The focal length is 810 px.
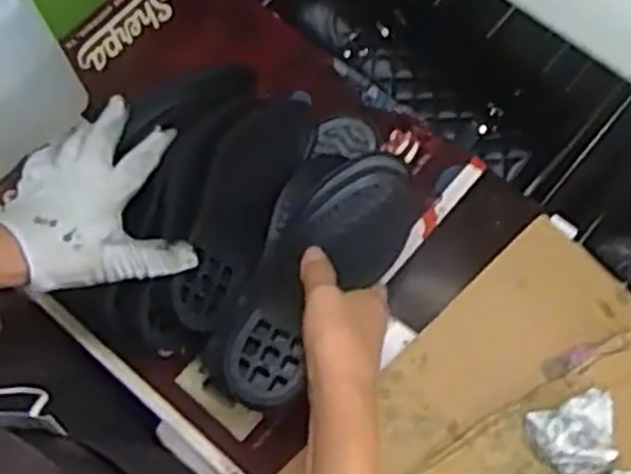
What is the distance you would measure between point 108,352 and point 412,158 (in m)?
0.299

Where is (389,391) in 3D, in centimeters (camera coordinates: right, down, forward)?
(5.7, 11.7, 61.4)

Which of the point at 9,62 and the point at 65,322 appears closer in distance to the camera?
the point at 9,62

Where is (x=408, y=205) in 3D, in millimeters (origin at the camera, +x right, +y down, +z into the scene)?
(73, -25, 629)

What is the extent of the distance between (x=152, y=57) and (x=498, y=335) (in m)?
0.410

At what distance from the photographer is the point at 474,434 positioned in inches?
23.61

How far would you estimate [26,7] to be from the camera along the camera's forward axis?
1.920 feet

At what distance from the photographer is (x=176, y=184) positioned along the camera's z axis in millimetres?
618

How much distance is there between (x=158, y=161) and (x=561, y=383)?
349 mm

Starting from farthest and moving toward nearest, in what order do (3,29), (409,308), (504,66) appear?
1. (504,66)
2. (409,308)
3. (3,29)

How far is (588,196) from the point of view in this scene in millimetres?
708

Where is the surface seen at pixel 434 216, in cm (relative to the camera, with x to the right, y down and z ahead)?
(10.1, -1.7, 68.6)

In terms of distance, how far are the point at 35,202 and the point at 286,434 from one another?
249mm

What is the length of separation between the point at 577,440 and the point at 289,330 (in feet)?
0.708

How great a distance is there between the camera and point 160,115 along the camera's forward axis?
2.110ft

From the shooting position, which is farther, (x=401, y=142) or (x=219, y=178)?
(x=401, y=142)

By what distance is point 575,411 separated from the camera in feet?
1.881

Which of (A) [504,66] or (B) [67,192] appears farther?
(A) [504,66]

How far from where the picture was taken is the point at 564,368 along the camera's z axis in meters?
0.614

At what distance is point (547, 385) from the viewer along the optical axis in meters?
0.611

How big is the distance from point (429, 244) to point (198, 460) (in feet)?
0.828

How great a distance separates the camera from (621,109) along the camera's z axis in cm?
68.4

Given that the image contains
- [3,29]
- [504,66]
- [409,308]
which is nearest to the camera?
[3,29]
